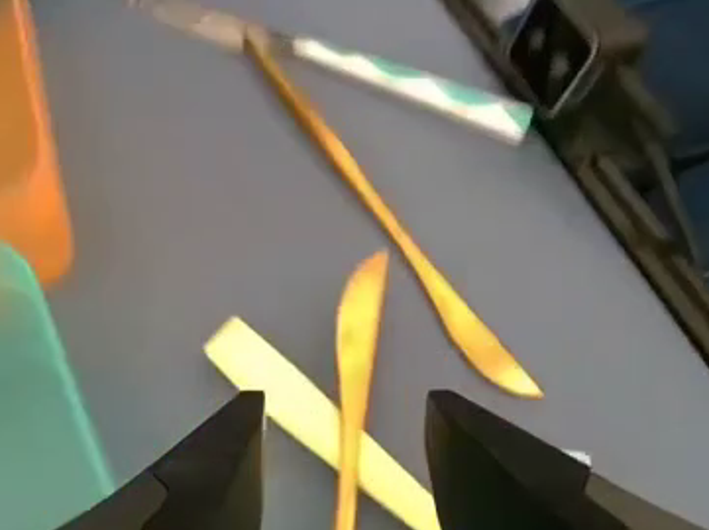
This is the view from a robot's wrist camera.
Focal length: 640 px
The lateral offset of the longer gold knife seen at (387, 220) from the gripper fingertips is 33 mm right.
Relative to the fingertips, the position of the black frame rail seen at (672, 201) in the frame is higher.
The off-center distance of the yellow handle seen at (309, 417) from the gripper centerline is 2 mm left.
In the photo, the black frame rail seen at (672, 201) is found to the right of the gripper.
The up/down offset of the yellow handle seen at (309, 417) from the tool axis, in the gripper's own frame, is 58 mm down.
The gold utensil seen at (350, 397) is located 121 mm from the end effector's fingertips.
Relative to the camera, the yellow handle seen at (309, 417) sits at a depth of 225 mm.
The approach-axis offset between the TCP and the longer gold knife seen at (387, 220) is 170 mm.
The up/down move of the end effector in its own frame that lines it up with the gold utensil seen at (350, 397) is 54 mm down.
